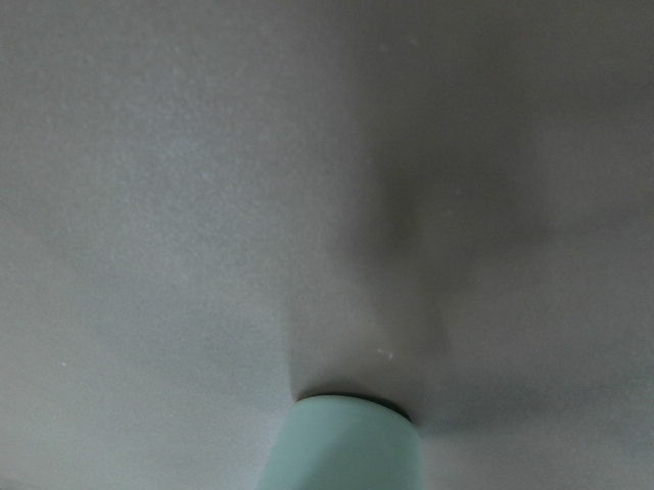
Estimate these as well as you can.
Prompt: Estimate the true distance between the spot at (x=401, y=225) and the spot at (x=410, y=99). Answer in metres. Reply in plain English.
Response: Straight-line distance, the spot at (x=401, y=225) to the spot at (x=410, y=99): 0.032 metres.

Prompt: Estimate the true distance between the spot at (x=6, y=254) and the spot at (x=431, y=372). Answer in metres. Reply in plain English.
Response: Straight-line distance, the spot at (x=6, y=254) to the spot at (x=431, y=372): 0.146 metres.

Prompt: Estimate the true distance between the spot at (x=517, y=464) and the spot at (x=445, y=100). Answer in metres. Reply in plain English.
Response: Straight-line distance, the spot at (x=517, y=464) to the spot at (x=445, y=100): 0.179 metres.

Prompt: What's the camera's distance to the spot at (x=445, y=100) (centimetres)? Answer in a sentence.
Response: The spot at (x=445, y=100) has a depth from the camera of 8.2 centimetres.

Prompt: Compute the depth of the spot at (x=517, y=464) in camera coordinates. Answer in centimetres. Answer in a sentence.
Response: Looking through the camera, the spot at (x=517, y=464) is about 20.2 centimetres away.

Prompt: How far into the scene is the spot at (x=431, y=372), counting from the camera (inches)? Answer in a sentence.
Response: The spot at (x=431, y=372) sits 6.2 inches from the camera.

